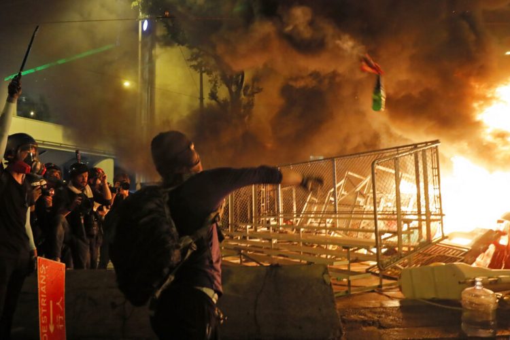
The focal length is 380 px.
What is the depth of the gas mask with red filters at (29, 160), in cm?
316.2
